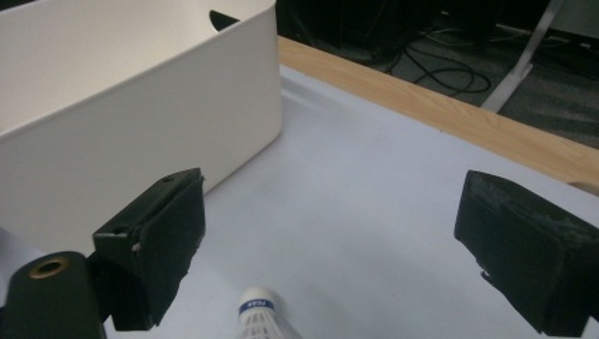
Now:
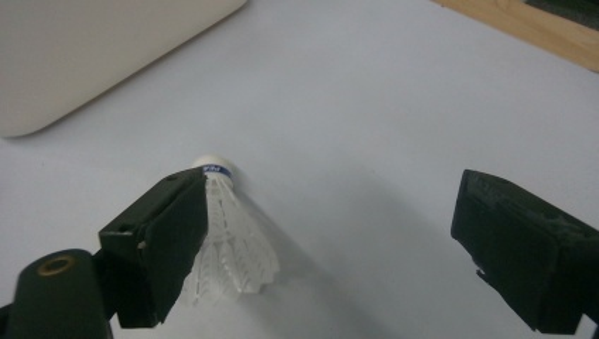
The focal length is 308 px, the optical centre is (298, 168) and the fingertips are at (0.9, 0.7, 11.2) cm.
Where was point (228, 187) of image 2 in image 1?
[271, 317]
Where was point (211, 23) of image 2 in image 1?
[249, 159]
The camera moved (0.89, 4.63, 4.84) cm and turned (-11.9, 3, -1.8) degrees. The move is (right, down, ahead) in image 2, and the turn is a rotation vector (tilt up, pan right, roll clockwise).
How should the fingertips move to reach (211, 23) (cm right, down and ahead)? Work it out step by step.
In image 1: (249, 159)
Lens distortion: small
Without the rotation = (249, 159) rotated by (11.9, -3, 1.8) degrees = (232, 91)
Parallax in y = 91 − 23 = 68 px
Pixels from centre = 91 − 168 = -77 px
Depth = (focal length × move down − pixels from centre × move ahead) ÷ parallax = (308 × 4.63 − (-77) × 4.84) ÷ 68 = (1426.04 − (-372.68)) ÷ 68 = 1798.72 ÷ 68 = 26.5 cm
Right of the camera ≈ -7.6 cm
Down from the camera ≈ -12.6 cm
Offset = (right, down, depth) − fingertips = (-7.6, -12.6, 26.5) − (0.9, 0.7, 11.2) = (-8.5, -13.3, 15.3) cm
If I closed now, would that point be between the fingertips? no
